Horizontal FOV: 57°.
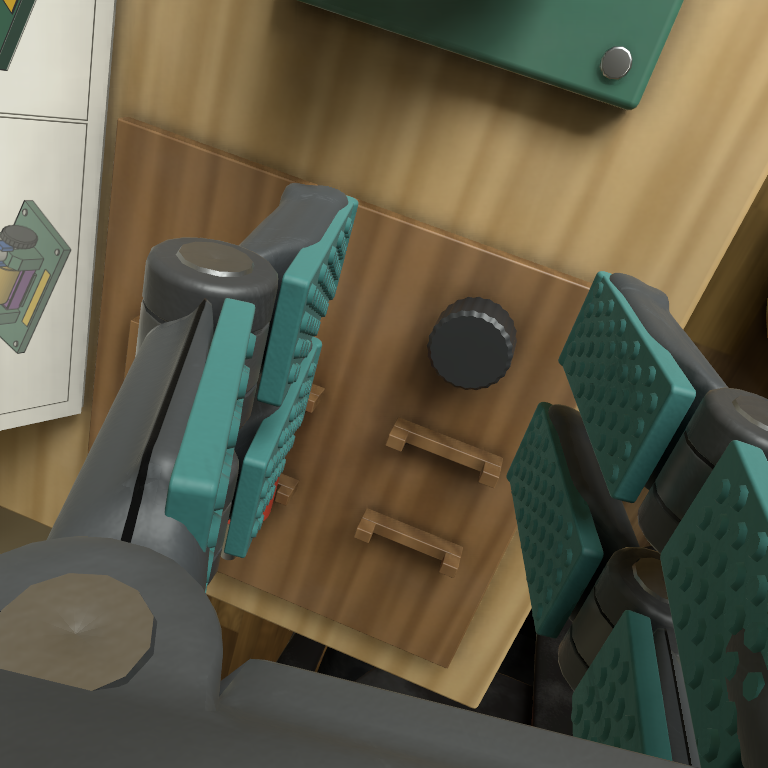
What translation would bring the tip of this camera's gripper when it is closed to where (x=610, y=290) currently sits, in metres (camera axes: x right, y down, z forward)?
(0.030, -0.018, -0.004)

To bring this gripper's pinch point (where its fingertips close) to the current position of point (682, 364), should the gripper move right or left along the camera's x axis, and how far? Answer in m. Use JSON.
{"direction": "right", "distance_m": 0.033}

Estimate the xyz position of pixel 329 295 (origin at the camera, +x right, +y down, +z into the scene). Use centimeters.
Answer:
(-1.0, -1.6, 12.5)

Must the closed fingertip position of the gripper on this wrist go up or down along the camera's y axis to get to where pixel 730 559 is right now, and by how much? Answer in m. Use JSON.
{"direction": "down", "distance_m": 0.018}

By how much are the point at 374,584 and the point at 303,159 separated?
0.201m

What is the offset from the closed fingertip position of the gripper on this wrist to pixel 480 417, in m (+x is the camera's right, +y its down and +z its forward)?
(0.030, 0.013, 0.164)

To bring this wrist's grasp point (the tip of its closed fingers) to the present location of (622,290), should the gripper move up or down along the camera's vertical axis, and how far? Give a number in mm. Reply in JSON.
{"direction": "up", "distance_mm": 18}

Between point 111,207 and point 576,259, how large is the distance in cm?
19.1

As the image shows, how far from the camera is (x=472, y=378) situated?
267 millimetres

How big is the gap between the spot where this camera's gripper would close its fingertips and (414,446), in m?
0.180

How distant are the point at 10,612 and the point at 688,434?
82 millimetres

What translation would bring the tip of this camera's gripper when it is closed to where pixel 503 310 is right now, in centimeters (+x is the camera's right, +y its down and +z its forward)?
(3.6, -2.9, 14.1)

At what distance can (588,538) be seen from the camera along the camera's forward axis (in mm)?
111

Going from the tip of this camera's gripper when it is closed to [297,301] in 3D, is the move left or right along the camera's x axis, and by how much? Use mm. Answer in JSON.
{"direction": "left", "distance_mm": 21}

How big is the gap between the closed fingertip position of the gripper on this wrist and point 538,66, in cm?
15.0

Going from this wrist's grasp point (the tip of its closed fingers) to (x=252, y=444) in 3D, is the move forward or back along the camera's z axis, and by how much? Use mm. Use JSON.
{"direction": "back", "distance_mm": 21}

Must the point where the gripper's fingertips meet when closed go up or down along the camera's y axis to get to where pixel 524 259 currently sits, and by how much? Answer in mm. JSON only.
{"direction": "up", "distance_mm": 48}

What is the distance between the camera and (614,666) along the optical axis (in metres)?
0.096

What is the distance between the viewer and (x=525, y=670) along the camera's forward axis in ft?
2.609

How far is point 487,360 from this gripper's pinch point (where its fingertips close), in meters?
0.137
